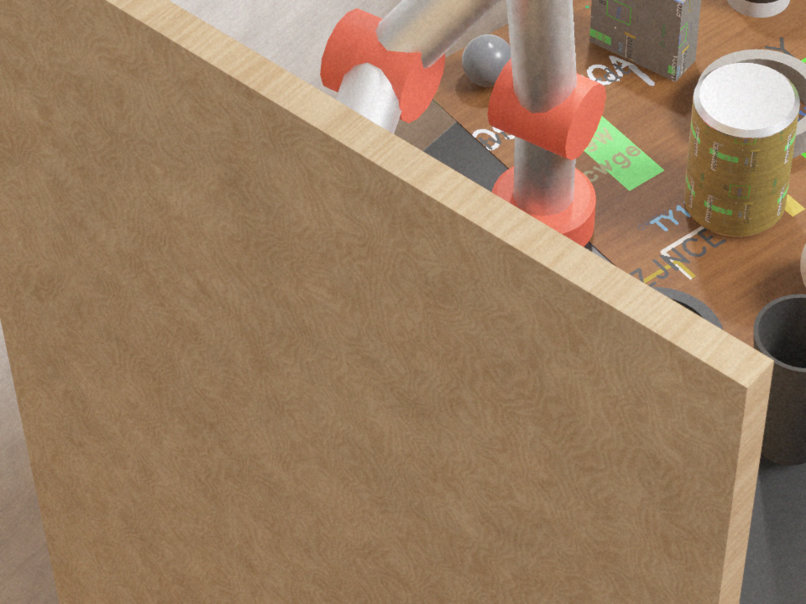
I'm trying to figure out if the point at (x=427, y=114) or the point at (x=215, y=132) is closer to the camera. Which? point at (x=215, y=132)
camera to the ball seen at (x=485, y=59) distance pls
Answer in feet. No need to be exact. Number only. 6
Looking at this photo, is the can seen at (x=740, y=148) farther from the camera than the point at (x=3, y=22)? yes
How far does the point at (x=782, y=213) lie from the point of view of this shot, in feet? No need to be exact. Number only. 6
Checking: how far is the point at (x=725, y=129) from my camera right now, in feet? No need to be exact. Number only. 6
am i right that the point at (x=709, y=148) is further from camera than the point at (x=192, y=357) yes
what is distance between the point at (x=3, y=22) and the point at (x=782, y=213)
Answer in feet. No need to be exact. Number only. 2
